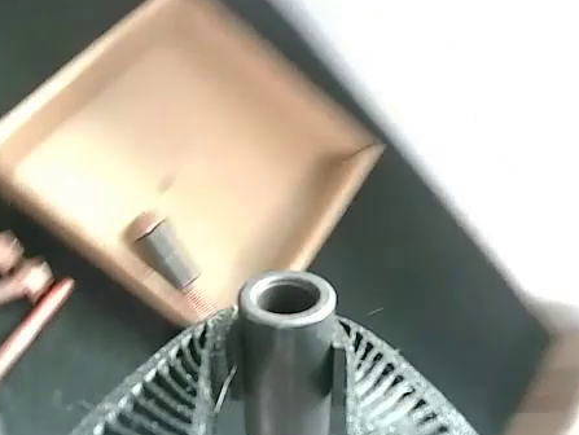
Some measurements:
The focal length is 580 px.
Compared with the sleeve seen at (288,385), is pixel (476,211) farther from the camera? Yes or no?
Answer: Yes
